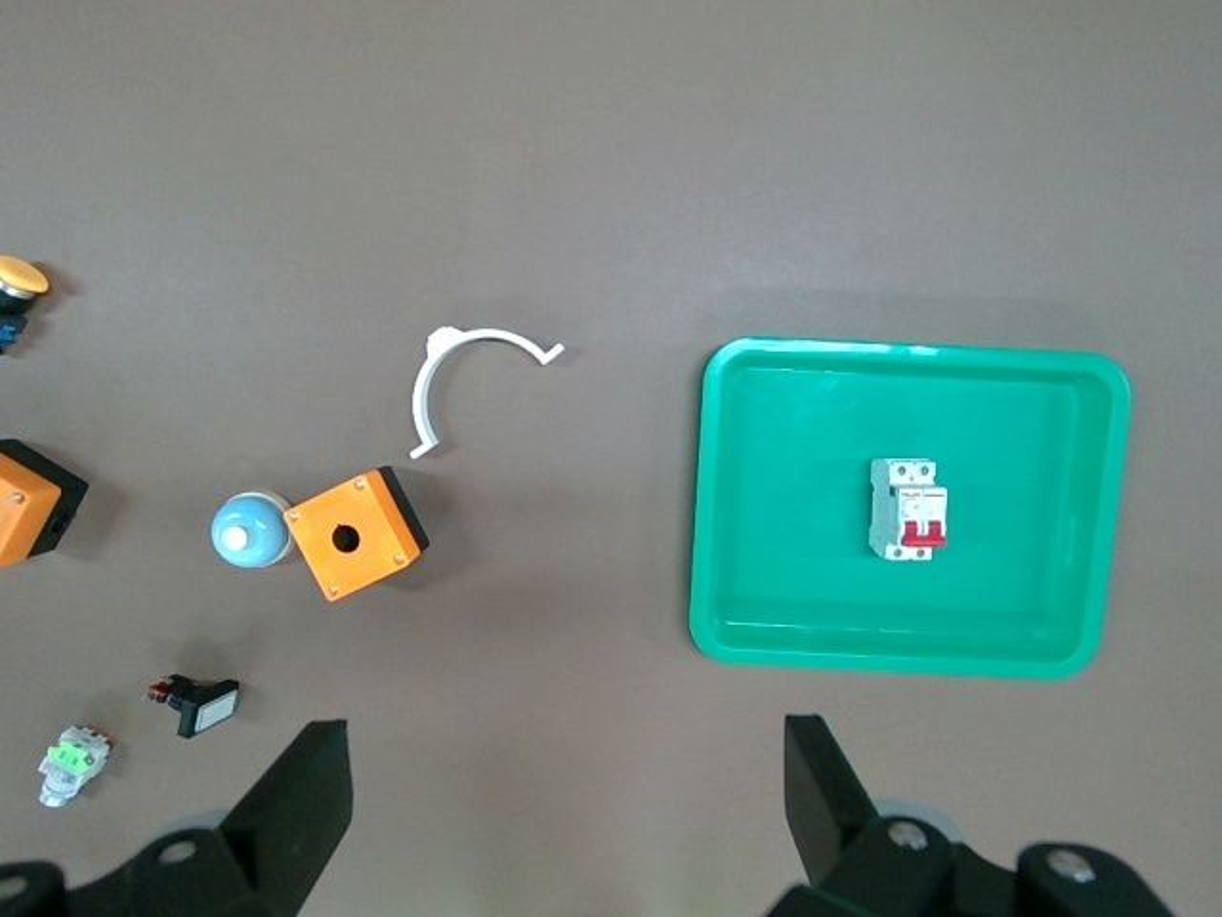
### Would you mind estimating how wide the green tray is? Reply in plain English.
The green tray measures 32.8 cm across.

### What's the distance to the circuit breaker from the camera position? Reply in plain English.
In camera coordinates, the circuit breaker has a depth of 54.1 cm.

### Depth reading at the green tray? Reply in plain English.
The photo places the green tray at a depth of 62.1 cm.

